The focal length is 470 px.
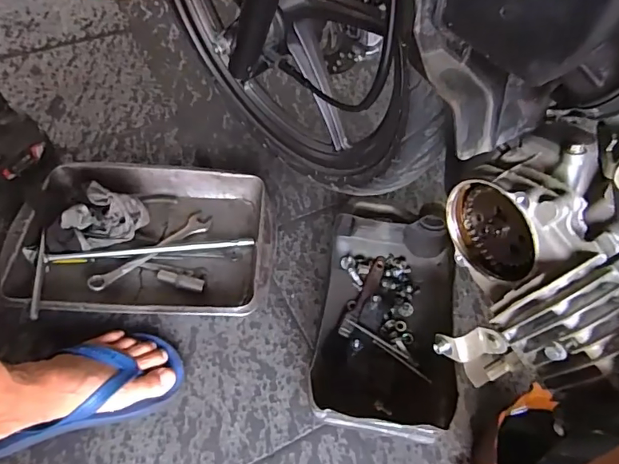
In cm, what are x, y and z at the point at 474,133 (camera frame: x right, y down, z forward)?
(10.1, -6.0, 29.0)

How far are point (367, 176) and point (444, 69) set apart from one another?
33.2 cm

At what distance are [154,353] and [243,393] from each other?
4.80 inches

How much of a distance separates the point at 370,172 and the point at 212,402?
0.351m

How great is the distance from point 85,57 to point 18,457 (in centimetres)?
72.8

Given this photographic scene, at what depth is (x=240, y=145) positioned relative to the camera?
834 millimetres

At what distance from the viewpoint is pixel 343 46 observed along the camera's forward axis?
0.629 meters

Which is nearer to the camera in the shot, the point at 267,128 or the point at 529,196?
the point at 529,196

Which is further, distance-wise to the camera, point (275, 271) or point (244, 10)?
point (275, 271)

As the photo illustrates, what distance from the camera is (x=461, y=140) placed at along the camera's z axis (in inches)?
11.30

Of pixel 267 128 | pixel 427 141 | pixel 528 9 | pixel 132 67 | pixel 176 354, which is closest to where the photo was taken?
pixel 528 9

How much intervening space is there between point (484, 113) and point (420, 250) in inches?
17.11

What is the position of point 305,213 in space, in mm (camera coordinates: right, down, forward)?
(-6, -30, 765)

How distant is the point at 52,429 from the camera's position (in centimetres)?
53.4

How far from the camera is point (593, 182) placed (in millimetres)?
323

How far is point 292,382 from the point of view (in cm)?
61.0

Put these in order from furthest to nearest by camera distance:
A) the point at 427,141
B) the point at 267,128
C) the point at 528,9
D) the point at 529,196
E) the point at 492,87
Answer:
the point at 267,128 > the point at 427,141 > the point at 529,196 > the point at 492,87 > the point at 528,9

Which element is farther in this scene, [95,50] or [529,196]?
[95,50]

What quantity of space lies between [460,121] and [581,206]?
0.100 meters

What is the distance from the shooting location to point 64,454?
0.544 m

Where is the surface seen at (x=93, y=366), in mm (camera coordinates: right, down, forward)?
(-251, 156, 548)

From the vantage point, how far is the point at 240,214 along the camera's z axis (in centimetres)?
74.6

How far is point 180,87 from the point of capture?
908 mm
